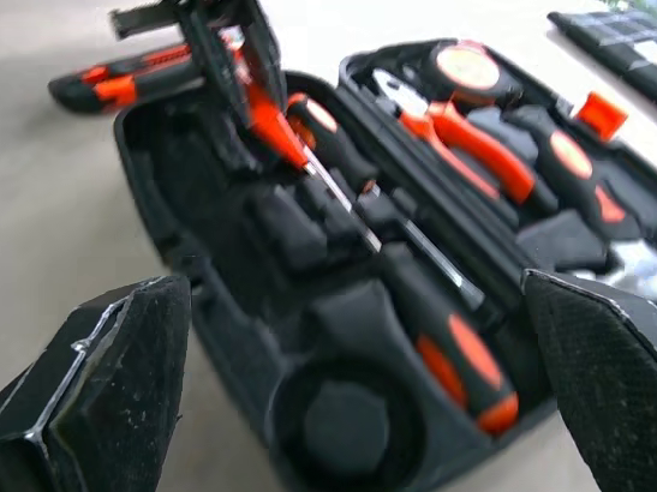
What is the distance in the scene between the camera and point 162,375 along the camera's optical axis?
8.0 centimetres

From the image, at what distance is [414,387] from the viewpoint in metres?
0.19

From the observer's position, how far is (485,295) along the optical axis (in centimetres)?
23.1

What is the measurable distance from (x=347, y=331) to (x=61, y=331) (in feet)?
0.48

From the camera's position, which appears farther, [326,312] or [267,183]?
[267,183]

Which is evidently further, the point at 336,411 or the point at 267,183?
the point at 267,183

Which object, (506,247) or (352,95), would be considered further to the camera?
(352,95)

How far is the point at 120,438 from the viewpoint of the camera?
0.212ft

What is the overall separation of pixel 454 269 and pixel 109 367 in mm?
197

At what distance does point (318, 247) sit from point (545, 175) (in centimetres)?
14.9

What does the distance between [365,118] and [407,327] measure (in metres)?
0.13

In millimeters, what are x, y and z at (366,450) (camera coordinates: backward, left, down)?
(-179, -14, 77)

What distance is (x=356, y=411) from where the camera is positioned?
0.19 meters

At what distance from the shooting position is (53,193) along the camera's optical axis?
9.96 inches

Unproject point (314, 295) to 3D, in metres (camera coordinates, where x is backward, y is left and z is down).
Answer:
(-0.221, 0.007, 0.023)

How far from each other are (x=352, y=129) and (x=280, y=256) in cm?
10.2

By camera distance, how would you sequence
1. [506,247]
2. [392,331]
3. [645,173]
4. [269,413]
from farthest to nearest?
[645,173] > [506,247] > [392,331] > [269,413]

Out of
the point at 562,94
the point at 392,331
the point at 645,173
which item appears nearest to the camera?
the point at 392,331

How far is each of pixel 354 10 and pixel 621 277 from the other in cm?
32.6

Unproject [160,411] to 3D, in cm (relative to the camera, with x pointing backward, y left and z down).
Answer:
(-7.9, 2.9, 2.8)

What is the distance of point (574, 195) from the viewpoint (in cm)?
27.2

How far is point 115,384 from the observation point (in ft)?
0.21

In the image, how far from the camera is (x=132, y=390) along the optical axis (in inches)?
2.69
